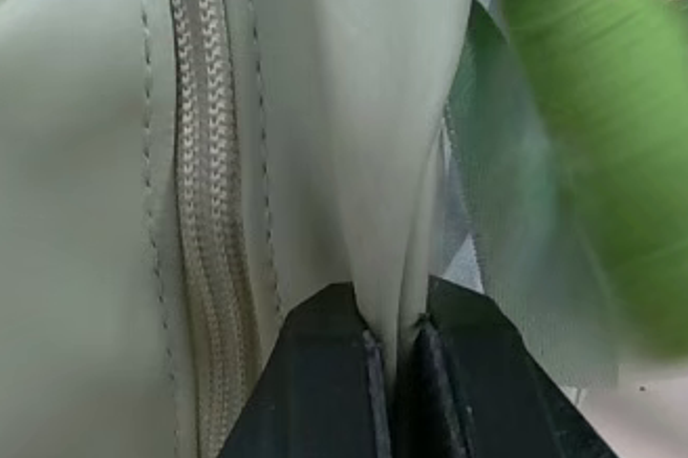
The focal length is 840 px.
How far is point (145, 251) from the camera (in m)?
0.106
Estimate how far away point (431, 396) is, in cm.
7.3
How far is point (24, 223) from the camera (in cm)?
10.6
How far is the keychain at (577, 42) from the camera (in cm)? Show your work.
True size ≈ 2.1 cm
Endpoints: (522, 66), (673, 2)
Size in pixels = sqrt((673 - 522)^2 + (66 - 2)^2) = 164 px
Distance from the camera = focal length * true size / size in pixels = 840 * 2.1 / 164 = 10.8 cm
